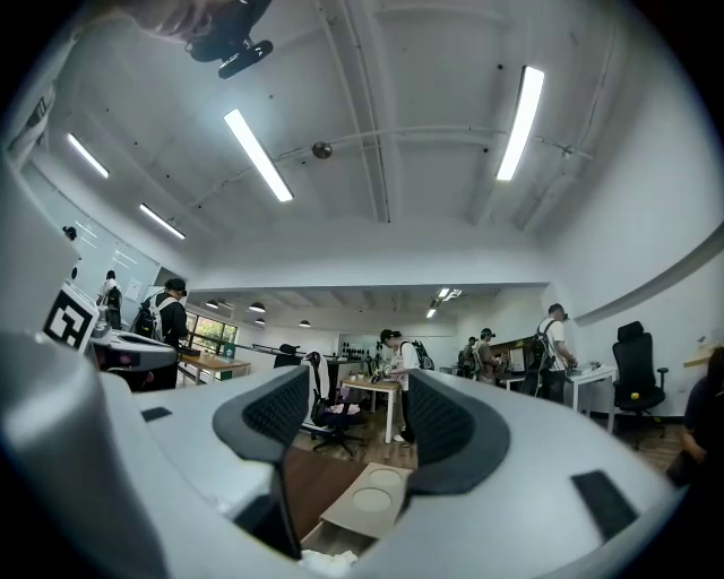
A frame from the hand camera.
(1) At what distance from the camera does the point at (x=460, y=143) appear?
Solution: 1.58 m
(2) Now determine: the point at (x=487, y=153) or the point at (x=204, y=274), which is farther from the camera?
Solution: The point at (x=204, y=274)
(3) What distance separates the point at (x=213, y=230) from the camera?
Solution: 3.76 m
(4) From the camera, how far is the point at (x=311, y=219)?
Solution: 3.36 m
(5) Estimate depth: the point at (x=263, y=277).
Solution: 3.14 m
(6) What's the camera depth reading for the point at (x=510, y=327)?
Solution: 3.22 m
